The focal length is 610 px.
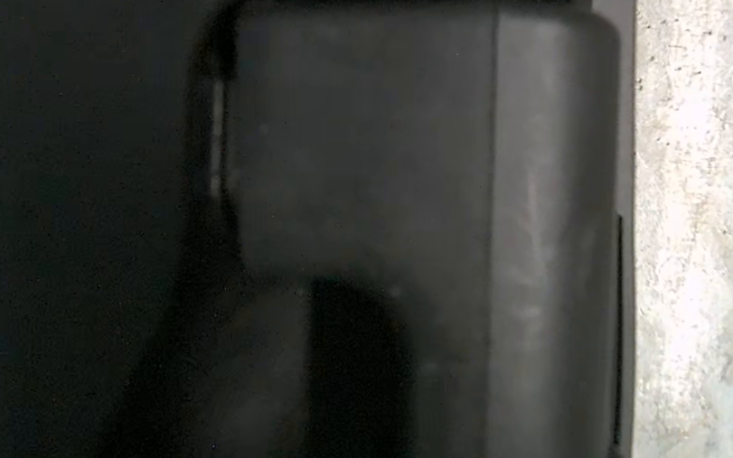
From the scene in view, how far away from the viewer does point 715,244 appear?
25.6 centimetres

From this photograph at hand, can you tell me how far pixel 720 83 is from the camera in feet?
0.775

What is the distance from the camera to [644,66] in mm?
240

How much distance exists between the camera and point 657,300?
0.266m

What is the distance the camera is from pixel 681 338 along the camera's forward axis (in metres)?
0.269

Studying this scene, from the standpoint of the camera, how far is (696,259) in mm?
259
